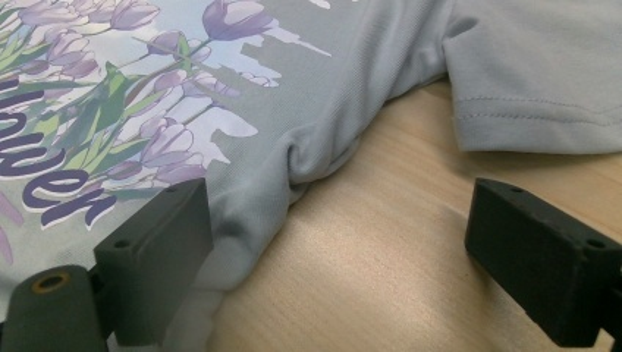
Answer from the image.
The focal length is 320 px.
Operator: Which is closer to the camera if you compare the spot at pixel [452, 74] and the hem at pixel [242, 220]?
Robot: the hem at pixel [242, 220]
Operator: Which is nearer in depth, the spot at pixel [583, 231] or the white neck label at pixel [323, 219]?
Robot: I can't find the white neck label in this picture.
